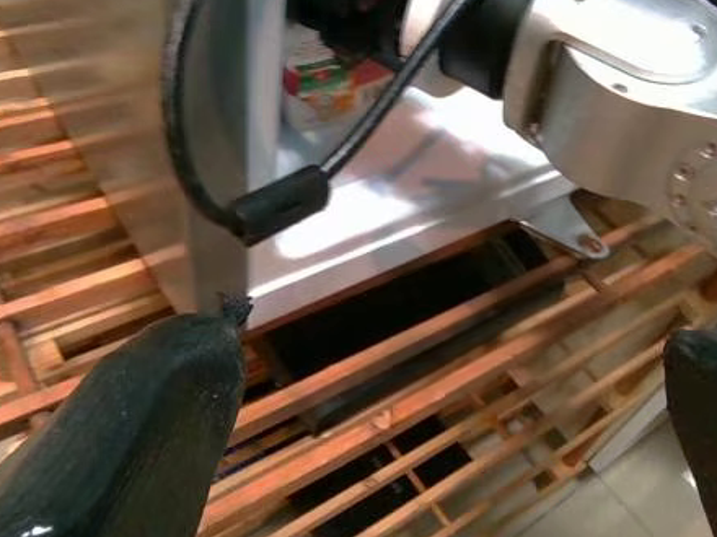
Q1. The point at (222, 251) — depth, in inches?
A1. Approximately 9.6 in.

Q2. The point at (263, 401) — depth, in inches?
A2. Approximately 11.1 in.

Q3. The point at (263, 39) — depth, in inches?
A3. Approximately 7.0 in.

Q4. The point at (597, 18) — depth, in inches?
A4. Approximately 7.2 in.

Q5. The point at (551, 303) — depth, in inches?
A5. Approximately 14.2 in.

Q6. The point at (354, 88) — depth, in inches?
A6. Approximately 11.7 in.

